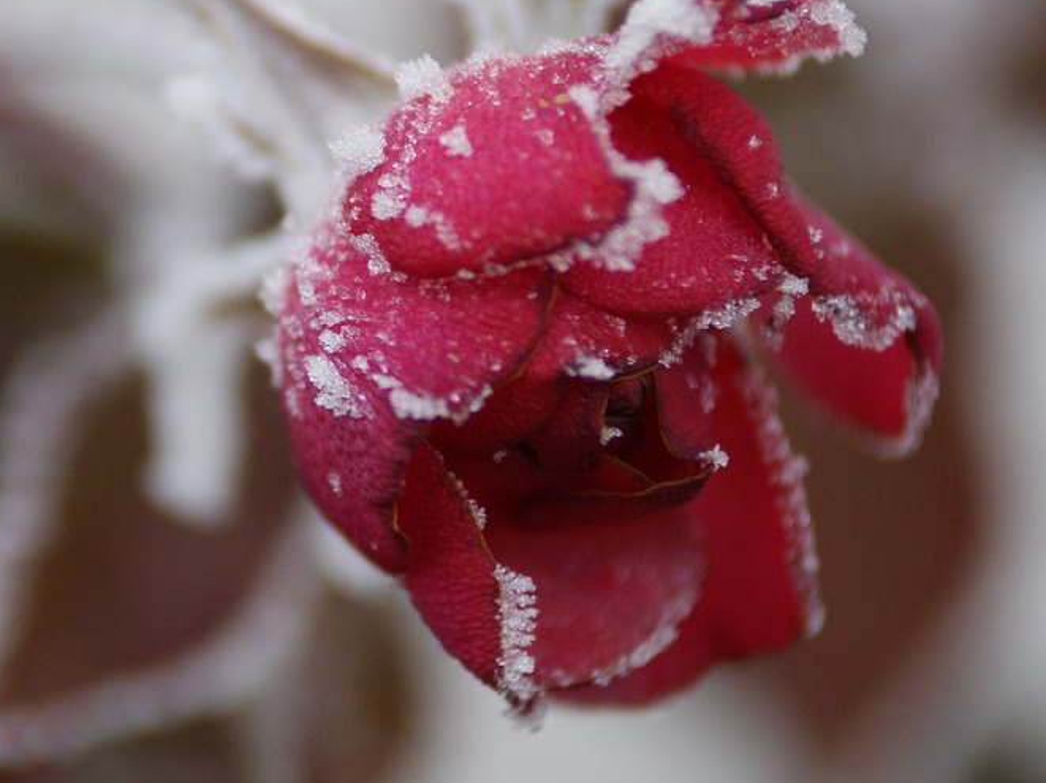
**Question:** Any idea how far the rose flower at 592,347 is from the rose petal at 738,549 (millimetres)?
**Answer:** 20

